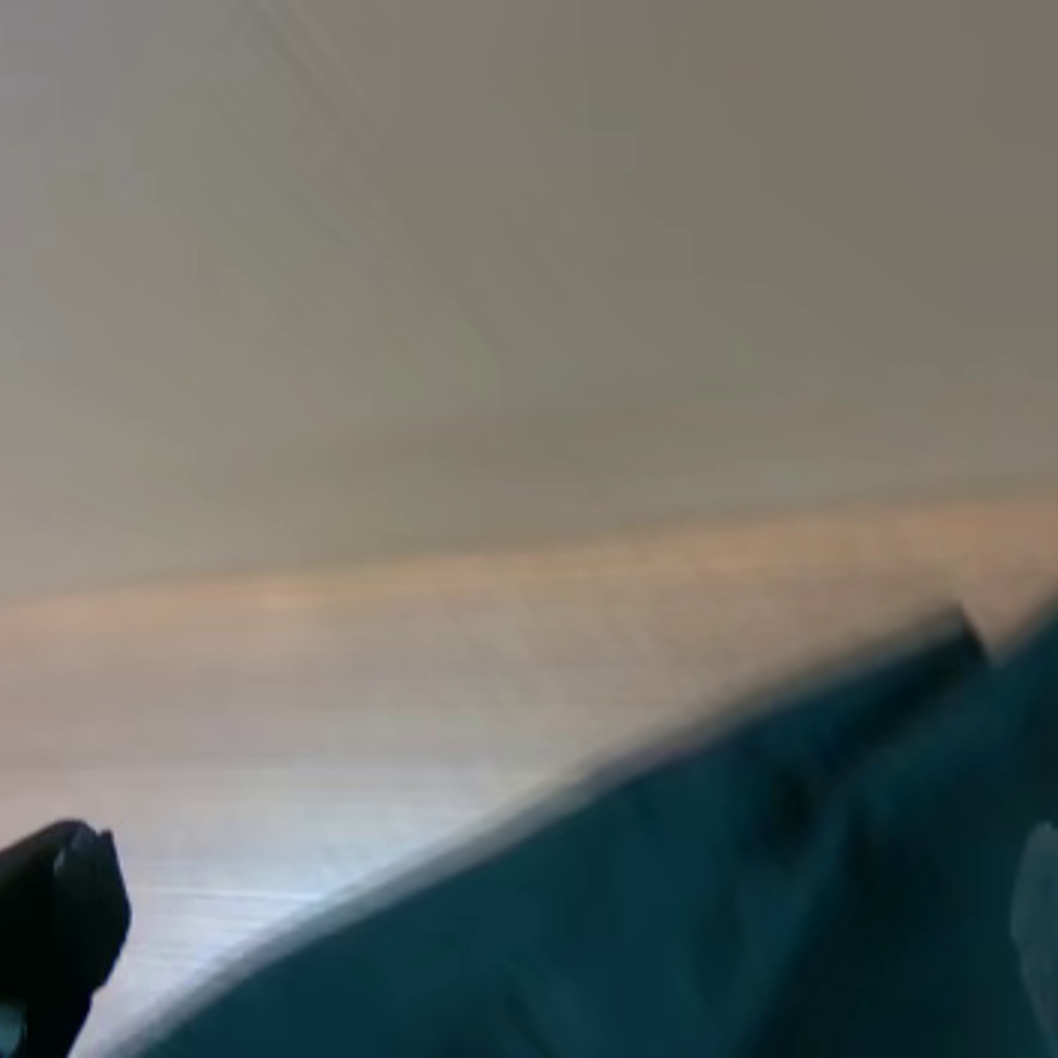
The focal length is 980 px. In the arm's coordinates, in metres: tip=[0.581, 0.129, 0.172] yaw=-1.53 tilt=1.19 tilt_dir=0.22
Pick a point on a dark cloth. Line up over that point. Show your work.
Dark cloth: pixel (753, 906)
Going straight down, the gripper lands: below the picture
Gap right in the picture ≈ -0.024 m
Gap up in the picture ≈ 0.060 m
Picture right, in the arm's axes = (cos(yaw), sin(yaw)) = (cos(-1.53), sin(-1.53)) = (0.041, -0.999)
Picture up, in the arm's axes = (-sin(yaw), cos(yaw)) = (0.999, 0.041)
Move = gap right × picture right + gap up × picture up = -0.024 × (0.041, -0.999) + 0.060 × (0.999, 0.041) = (0.059, 0.026) m
Target = tip + move = (0.581, 0.129) + (0.059, 0.026) = (0.640, 0.155) m
Length of the move = √(0.059² + 0.026²) = 0.064 m
Lined up to begin with (within 0.02 m)? 0.064 ≥ 0.02, so no
